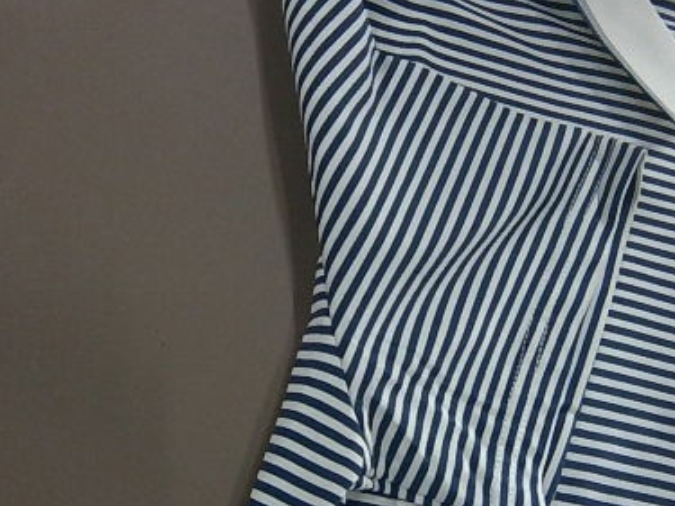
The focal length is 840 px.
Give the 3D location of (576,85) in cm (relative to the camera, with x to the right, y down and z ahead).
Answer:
(10.3, -7.2, 36.8)

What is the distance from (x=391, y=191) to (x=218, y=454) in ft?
0.382

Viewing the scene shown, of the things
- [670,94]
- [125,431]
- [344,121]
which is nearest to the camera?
[125,431]

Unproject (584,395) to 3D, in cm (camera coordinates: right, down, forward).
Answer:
(9.2, 5.3, 31.0)

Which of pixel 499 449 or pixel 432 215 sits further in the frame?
pixel 432 215

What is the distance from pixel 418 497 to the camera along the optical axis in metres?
0.286

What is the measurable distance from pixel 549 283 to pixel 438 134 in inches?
2.94

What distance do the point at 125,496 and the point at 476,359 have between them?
5.20 inches

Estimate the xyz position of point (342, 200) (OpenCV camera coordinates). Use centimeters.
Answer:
(0.2, -1.9, 31.1)

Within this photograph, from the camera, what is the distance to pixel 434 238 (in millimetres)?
317

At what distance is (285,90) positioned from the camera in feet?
1.089

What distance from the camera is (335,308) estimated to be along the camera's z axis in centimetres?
29.7

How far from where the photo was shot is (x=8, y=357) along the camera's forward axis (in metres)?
0.270

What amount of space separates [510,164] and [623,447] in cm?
11.8

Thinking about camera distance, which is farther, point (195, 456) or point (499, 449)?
point (499, 449)

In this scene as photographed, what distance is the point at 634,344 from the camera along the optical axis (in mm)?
323

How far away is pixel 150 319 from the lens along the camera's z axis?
28.6 cm

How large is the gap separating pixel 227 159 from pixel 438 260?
0.286 feet

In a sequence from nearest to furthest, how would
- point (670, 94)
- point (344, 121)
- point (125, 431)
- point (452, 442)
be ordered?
point (125, 431) → point (452, 442) → point (344, 121) → point (670, 94)

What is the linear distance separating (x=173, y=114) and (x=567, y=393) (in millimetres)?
179

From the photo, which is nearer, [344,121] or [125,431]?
[125,431]

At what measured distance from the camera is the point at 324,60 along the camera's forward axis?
320 millimetres

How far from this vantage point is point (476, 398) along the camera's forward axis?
300 millimetres
